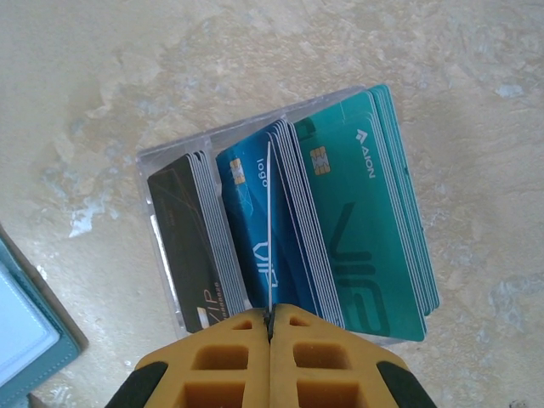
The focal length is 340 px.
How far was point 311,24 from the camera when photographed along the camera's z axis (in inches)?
7.59

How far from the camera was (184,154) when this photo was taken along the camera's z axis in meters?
0.149

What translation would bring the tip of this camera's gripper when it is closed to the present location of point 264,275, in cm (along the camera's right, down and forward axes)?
(-0.3, -0.1, 5.5)

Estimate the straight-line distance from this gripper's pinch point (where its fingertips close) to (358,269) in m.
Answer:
0.055

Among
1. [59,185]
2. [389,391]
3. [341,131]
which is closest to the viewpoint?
[389,391]

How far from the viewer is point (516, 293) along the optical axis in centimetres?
19.6

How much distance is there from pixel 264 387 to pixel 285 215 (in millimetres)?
81

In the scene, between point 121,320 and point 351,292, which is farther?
point 121,320

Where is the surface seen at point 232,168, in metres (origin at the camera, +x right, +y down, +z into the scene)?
(-0.016, -0.014, 0.146)

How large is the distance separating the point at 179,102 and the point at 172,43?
0.112ft

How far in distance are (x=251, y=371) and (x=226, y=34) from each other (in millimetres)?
184

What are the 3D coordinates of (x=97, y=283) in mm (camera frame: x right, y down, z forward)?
(-99, 47, 192)

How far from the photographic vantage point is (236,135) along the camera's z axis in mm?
145

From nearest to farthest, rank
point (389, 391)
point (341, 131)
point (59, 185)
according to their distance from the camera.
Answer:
point (389, 391) < point (341, 131) < point (59, 185)

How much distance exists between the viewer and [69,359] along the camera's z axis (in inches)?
7.41

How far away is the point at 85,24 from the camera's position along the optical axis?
191mm

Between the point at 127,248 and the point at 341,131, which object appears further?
the point at 127,248

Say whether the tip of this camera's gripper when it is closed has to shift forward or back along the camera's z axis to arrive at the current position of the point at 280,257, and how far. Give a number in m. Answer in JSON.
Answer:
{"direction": "forward", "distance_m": 0.044}

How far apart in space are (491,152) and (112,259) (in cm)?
22.9

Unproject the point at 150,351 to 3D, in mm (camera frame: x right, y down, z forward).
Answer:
(-69, 86, 192)

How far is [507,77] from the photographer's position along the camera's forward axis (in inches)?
7.67

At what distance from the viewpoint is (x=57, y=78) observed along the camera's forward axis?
190 millimetres

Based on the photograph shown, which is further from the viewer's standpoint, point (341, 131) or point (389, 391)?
point (341, 131)

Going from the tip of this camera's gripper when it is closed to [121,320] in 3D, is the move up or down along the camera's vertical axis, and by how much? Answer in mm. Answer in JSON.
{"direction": "down", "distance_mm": 35}

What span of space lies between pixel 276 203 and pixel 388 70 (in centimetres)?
11.8

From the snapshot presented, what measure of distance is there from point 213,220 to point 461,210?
14.6cm

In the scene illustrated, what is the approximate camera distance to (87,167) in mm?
191
